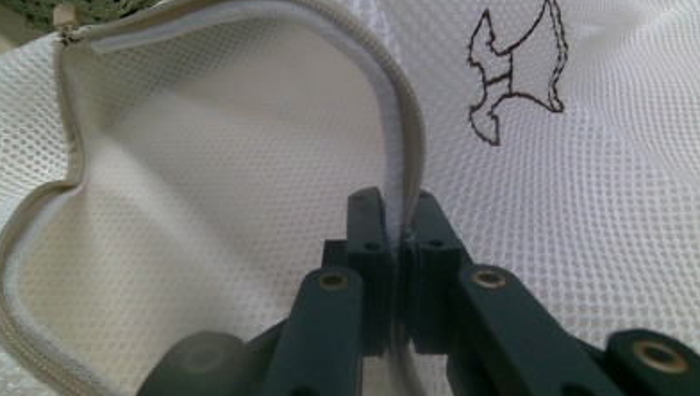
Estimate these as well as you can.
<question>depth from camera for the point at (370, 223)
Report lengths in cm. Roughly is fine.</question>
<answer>The depth is 9 cm.</answer>
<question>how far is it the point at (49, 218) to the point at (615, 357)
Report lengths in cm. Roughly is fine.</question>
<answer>They're about 17 cm apart.</answer>
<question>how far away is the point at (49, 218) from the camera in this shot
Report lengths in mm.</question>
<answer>The point at (49, 218) sits about 140 mm away.</answer>
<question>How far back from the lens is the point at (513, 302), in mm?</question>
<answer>Its depth is about 64 mm.</answer>
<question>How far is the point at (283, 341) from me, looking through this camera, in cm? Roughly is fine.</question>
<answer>The depth is 6 cm.</answer>
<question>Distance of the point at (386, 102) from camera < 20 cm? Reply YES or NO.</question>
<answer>YES</answer>
